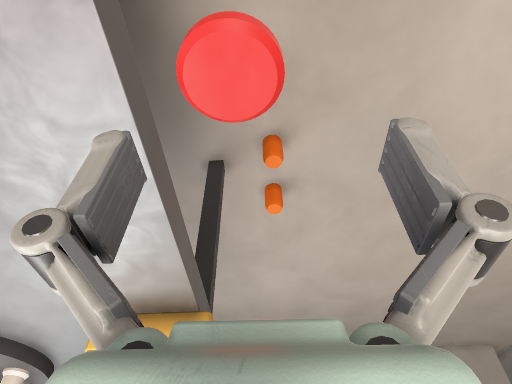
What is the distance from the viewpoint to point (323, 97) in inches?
43.12

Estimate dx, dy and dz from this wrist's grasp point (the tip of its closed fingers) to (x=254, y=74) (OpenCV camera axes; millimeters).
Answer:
(-2, -57, 80)

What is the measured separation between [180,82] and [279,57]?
0.065 m

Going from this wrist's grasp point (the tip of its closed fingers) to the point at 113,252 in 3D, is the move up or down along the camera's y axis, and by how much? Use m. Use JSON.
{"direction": "down", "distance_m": 0.037}

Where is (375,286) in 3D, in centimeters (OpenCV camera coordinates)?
(66.5, 52.6, 189.7)

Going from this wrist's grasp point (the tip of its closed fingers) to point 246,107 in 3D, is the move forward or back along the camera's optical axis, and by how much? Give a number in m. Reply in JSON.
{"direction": "forward", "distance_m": 0.096}

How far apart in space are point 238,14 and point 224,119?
66 mm

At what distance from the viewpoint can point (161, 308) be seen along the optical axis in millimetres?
572

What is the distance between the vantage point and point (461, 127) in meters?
1.178

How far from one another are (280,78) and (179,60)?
0.064 metres

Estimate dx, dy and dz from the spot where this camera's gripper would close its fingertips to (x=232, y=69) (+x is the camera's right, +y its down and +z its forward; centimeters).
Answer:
(-1.6, -5.9, 7.7)

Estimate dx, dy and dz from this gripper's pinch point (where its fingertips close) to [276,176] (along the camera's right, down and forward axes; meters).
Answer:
(0.078, -0.043, 1.192)

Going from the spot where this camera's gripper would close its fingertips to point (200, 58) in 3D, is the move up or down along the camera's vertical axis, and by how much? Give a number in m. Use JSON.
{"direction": "up", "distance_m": 0.064}

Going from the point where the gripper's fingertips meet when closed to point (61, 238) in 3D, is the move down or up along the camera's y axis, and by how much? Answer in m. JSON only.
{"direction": "down", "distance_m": 0.029}

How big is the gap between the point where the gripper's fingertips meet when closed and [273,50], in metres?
0.100

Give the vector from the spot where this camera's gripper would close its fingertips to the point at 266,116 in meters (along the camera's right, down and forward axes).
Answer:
(0.034, -0.236, 1.007)

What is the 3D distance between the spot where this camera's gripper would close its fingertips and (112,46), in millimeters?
211

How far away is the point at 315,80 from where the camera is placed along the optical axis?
1055mm

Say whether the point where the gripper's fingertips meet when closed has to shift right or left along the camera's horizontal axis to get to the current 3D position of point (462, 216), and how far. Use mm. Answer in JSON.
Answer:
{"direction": "right", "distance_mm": 53}

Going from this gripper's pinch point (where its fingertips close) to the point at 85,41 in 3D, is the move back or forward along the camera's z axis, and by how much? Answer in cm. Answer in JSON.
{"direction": "forward", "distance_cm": 13.5}
